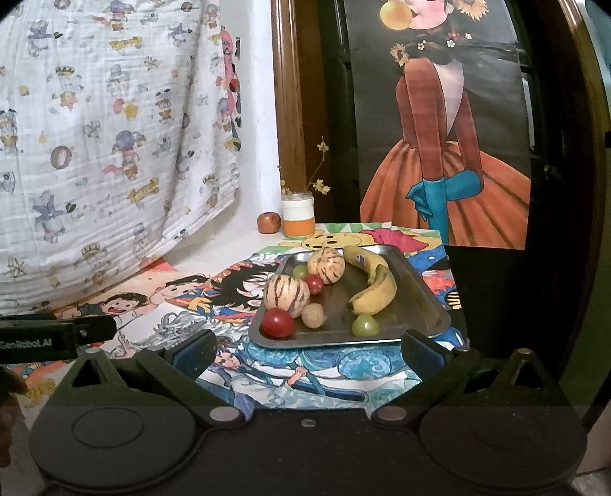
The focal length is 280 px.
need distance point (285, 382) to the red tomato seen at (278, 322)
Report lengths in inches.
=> Looks like 2.7 in.
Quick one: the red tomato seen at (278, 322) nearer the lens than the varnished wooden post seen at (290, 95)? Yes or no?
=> Yes.
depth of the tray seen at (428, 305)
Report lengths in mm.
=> Estimated at 298 mm.
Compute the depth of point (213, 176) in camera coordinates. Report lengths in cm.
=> I'd say 57.8 cm.
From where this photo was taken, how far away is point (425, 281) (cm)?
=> Roughly 38.3 cm.
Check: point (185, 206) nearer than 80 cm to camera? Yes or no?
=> Yes.
